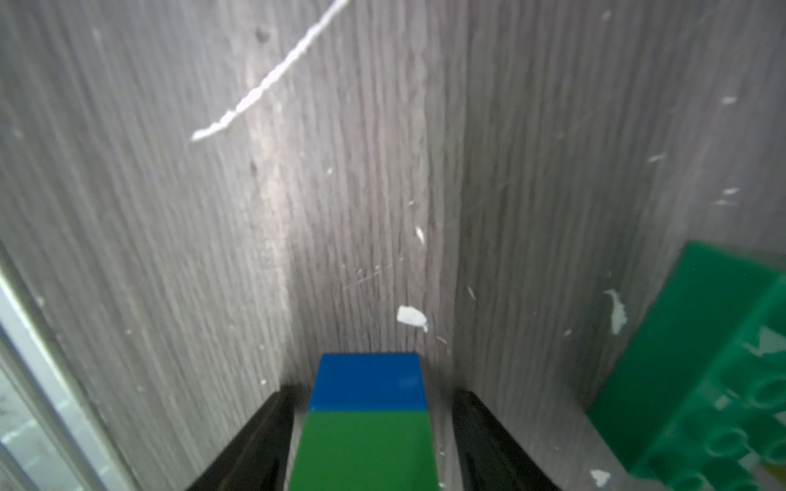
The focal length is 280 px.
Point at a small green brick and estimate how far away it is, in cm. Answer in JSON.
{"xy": [361, 451], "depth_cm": 6.1}
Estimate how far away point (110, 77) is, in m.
0.061
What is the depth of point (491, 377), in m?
0.090
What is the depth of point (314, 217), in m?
0.072
